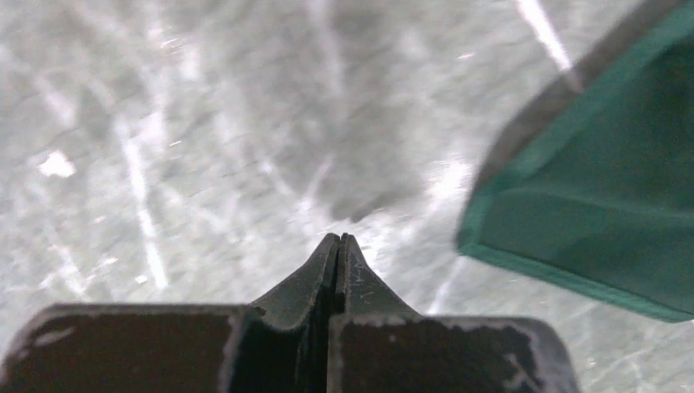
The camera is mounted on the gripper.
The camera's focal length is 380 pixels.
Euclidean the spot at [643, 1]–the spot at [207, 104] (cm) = 15.0
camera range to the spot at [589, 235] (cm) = 15.1
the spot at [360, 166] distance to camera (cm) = 14.9
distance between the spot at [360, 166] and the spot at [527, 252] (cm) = 8.0
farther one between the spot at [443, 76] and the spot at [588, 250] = spot at [588, 250]
